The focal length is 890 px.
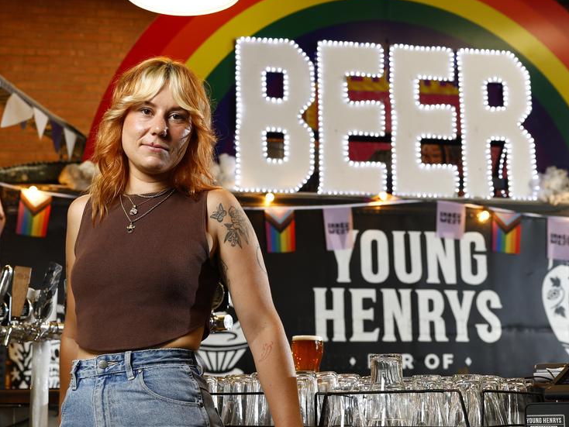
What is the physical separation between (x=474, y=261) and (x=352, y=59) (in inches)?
65.1

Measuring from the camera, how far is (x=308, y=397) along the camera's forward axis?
185cm

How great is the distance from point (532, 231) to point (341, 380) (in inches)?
183

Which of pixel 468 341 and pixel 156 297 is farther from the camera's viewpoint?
pixel 468 341

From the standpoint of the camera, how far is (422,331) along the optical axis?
20.1ft

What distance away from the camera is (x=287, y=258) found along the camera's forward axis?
597 centimetres

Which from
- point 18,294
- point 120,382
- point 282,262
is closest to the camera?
point 120,382

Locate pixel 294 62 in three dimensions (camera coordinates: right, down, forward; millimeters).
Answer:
(66, -1046, 6206)

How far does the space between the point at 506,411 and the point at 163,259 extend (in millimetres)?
749

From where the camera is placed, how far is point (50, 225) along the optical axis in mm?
5780

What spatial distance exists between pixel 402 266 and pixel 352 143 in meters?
0.93

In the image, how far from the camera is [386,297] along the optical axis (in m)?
6.09

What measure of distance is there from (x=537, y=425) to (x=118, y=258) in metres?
0.85

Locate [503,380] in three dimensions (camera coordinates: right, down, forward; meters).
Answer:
(0.48, 0.36, 1.95)

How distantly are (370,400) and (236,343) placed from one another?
4.08 m

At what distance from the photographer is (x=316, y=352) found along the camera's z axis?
2290 mm

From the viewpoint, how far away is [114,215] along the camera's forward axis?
1844mm

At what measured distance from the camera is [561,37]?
265 inches

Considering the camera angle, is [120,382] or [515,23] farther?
[515,23]

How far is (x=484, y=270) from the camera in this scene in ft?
20.5

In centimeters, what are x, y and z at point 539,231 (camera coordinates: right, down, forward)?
(181, 13, 639)

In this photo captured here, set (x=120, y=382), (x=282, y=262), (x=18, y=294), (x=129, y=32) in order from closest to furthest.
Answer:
(x=120, y=382)
(x=18, y=294)
(x=282, y=262)
(x=129, y=32)

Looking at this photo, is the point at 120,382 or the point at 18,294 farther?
the point at 18,294
